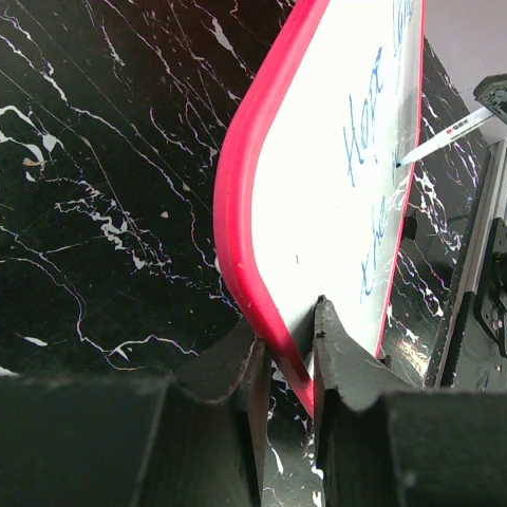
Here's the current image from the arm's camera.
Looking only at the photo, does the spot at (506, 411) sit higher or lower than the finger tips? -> Lower.
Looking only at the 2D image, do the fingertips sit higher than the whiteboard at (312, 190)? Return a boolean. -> False.
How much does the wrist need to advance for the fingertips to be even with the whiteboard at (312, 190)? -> ~1.3 centimetres.
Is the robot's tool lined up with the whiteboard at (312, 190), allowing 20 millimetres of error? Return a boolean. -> False
